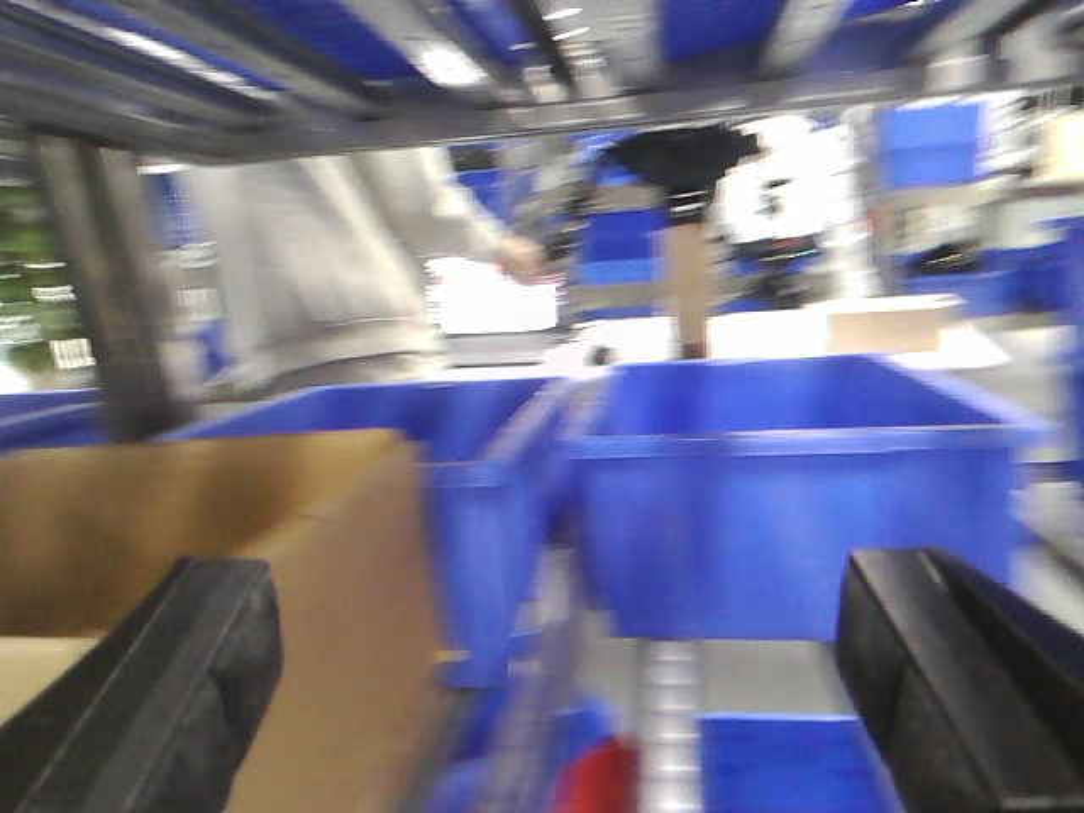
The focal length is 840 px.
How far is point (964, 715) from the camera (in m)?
0.09
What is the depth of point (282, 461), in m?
0.60
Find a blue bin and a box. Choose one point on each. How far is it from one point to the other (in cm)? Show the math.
Blue bin: at (732, 478), depth ≈ 62.5 cm
Box: at (95, 520), depth ≈ 64.3 cm
Gap across the image ≈ 48.3 cm
Depth gap = 64.3 - 62.5 = 1.8 cm
Distance = √(gap across the image² + depth gap²) = √(48.3² + 1.8²) = 48.3 cm
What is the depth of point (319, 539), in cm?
41.2
